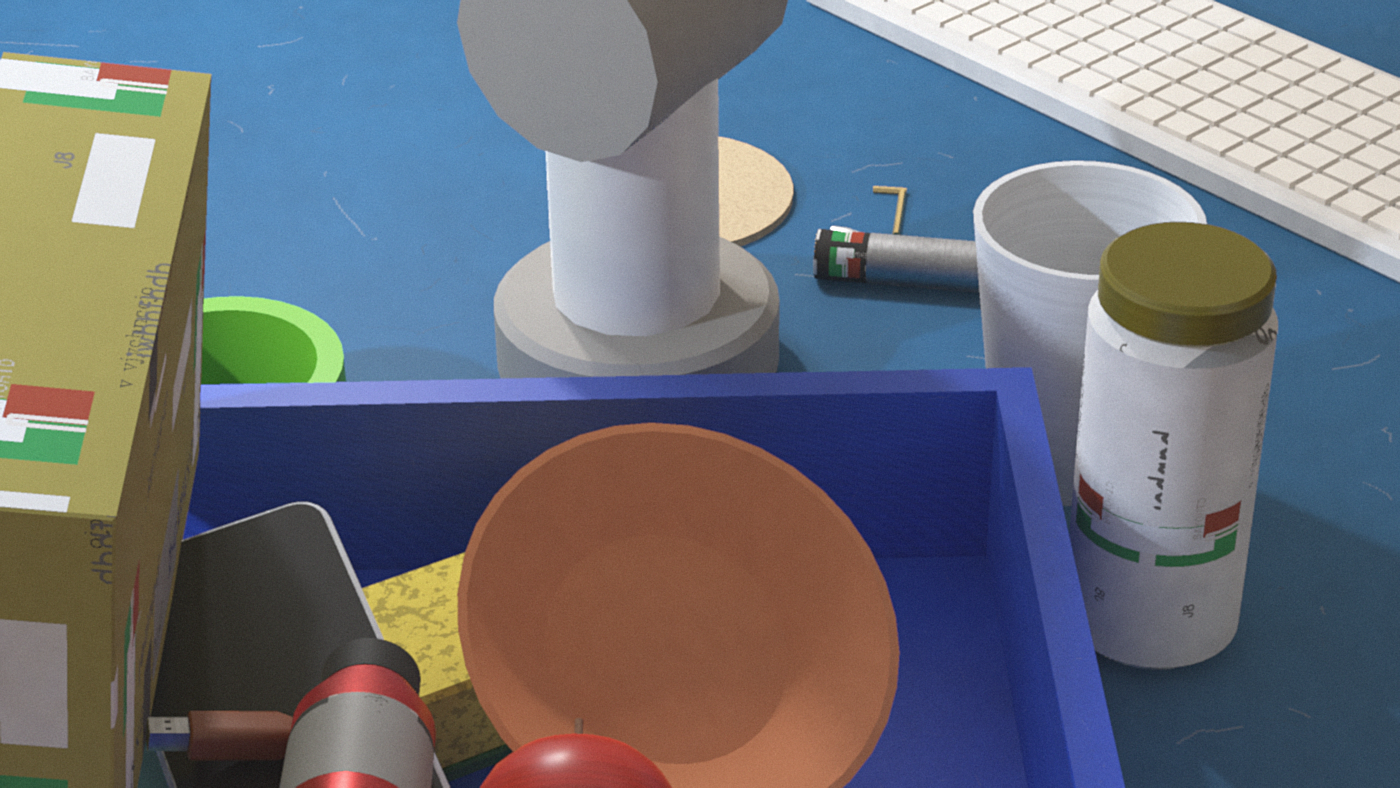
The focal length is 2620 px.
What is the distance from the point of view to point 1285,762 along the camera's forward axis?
33.60 inches

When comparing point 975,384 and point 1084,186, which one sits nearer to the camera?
point 975,384

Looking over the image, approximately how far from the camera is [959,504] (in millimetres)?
926

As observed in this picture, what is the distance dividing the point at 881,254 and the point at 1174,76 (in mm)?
211

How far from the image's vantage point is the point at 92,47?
1.284 meters

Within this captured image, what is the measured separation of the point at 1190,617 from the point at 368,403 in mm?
287

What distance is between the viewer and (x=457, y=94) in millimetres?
1239

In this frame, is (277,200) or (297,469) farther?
(277,200)

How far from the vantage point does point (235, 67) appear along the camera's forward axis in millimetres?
1264

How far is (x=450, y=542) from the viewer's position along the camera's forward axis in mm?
931

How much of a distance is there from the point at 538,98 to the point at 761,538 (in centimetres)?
19.7

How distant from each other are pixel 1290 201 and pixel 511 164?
344 millimetres

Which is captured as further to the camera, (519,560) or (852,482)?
(852,482)

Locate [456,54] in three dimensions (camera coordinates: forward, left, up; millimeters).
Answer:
(1273, 118, 165)

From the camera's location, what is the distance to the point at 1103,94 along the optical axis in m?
1.195

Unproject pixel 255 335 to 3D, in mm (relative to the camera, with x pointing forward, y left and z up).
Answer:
(1002, 170, 22)

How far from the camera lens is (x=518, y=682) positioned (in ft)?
2.608
